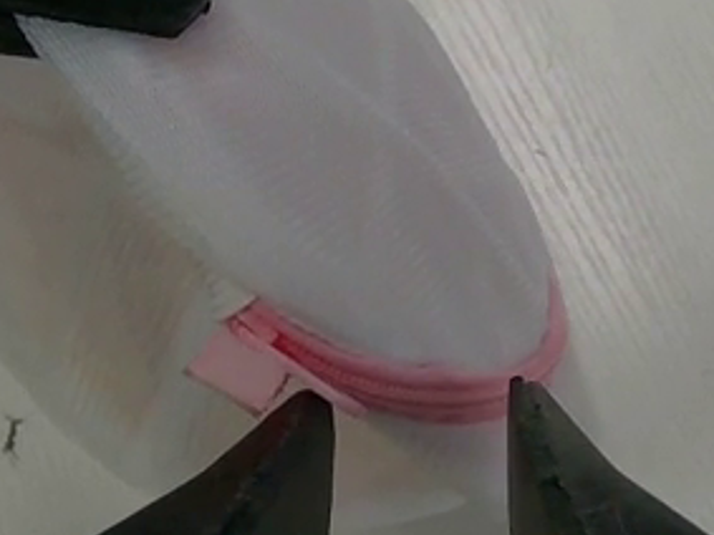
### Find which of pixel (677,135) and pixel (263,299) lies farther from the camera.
Pixel (677,135).

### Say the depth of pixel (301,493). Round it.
0.12 m.

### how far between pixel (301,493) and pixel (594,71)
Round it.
0.23 m.

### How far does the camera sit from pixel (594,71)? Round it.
0.31 m.

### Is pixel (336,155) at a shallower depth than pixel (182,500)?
No.

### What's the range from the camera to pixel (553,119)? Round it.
0.32 m.

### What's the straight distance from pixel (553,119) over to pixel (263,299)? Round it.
0.19 m.

